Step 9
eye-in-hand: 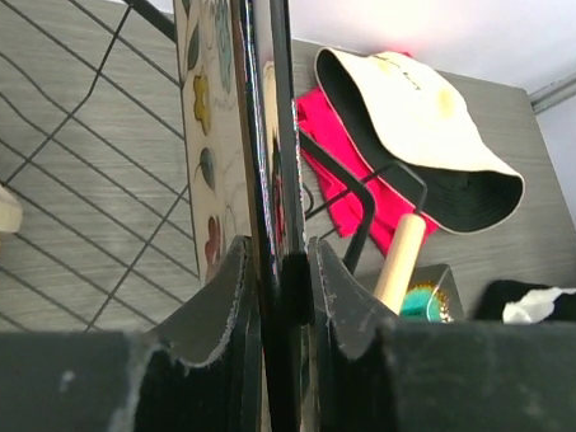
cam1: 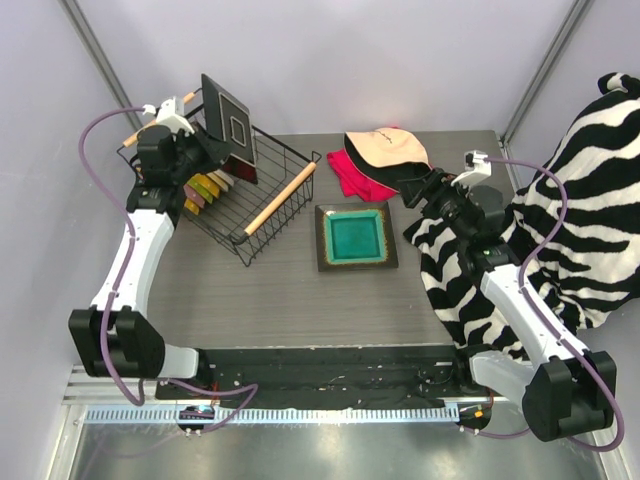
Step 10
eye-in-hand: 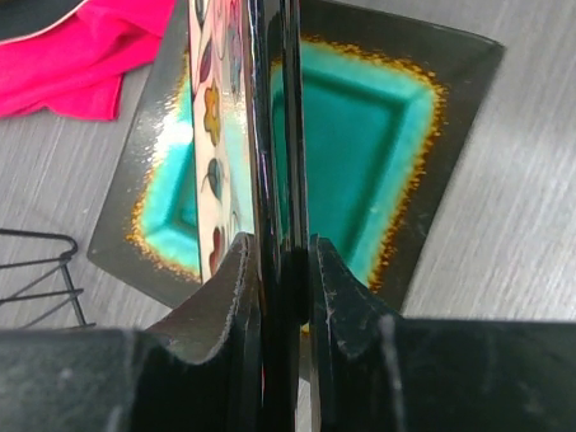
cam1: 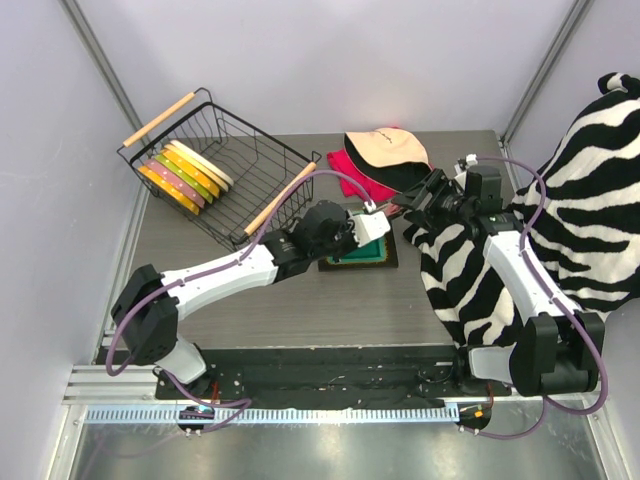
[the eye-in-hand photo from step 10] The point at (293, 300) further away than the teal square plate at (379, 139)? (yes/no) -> No.
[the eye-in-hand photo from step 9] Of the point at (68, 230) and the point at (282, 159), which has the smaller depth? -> The point at (282, 159).
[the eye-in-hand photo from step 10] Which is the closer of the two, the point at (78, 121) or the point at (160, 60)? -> The point at (160, 60).
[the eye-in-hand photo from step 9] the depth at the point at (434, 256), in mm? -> About 627 millimetres.
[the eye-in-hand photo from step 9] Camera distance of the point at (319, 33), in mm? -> About 621 millimetres.
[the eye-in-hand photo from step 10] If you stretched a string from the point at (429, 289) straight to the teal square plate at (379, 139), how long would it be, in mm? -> About 93 millimetres.
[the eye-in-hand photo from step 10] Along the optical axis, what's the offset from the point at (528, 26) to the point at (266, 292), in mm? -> About -167 millimetres.
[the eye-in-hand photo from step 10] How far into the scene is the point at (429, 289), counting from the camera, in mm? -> About 294 millimetres.
